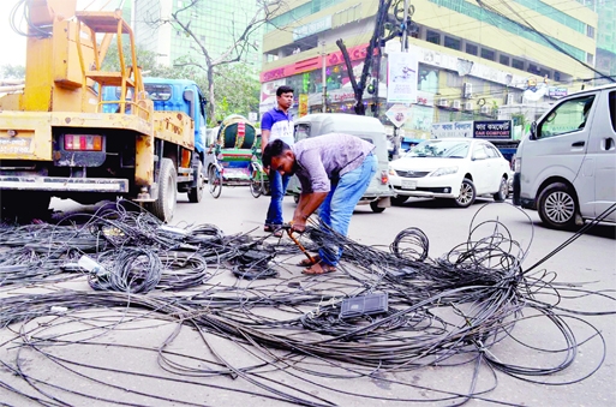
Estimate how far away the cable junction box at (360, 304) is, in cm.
281.4
